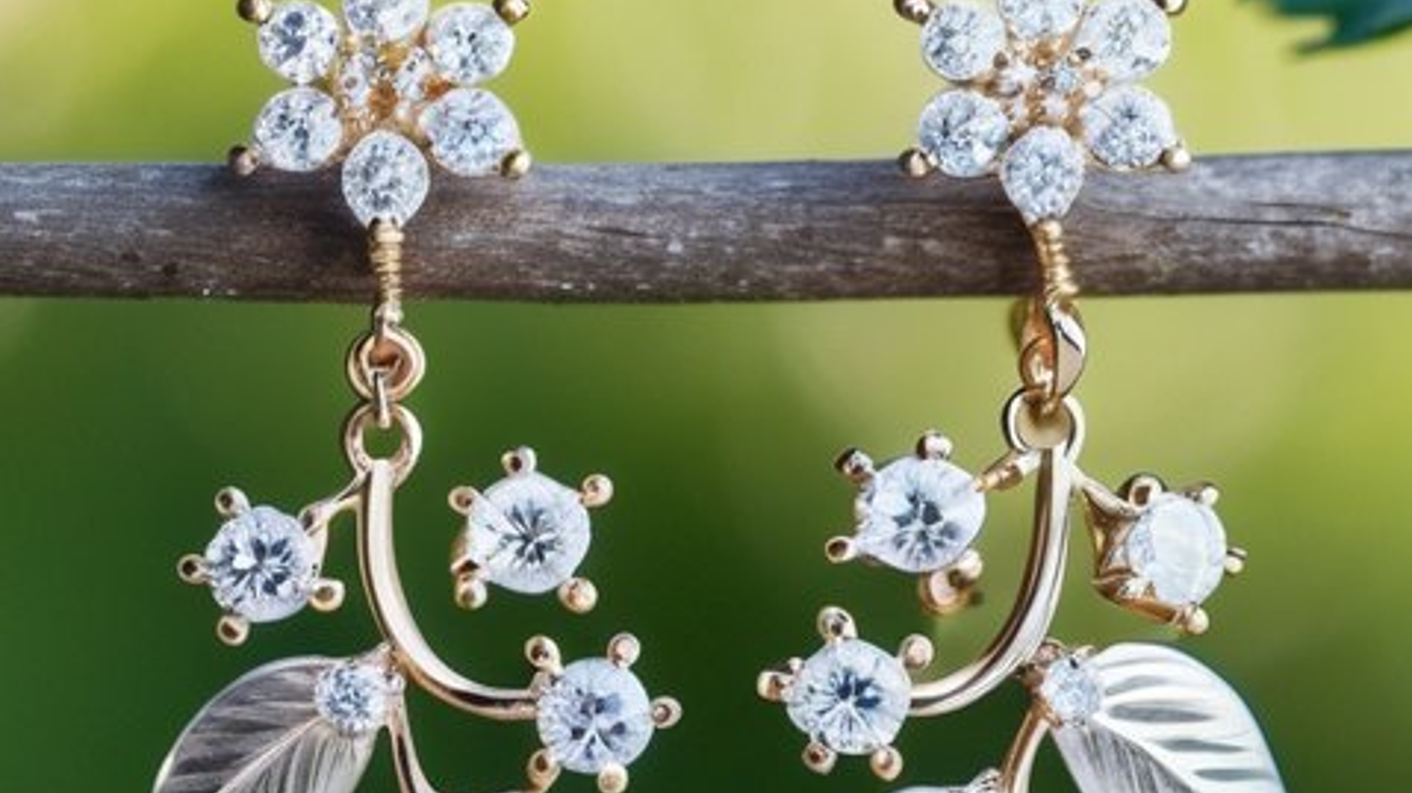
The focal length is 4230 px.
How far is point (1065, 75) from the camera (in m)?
0.14
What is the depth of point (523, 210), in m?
0.14
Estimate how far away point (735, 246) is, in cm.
13.7
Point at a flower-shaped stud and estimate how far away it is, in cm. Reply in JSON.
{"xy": [1044, 81], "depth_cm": 14.2}
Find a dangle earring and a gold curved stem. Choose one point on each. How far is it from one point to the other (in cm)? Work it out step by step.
Dangle earring: pixel (1077, 708), depth ≈ 14.6 cm
Gold curved stem: pixel (402, 611), depth ≈ 14.5 cm
Difference in the image plane ≈ 2.3 cm
Depth difference = 14.6 − 14.5 = 0.1 cm
Straight-line distance = √(difference in the image plane² + depth difference²) = √(2.3² + 0.1²) = 2.3 cm
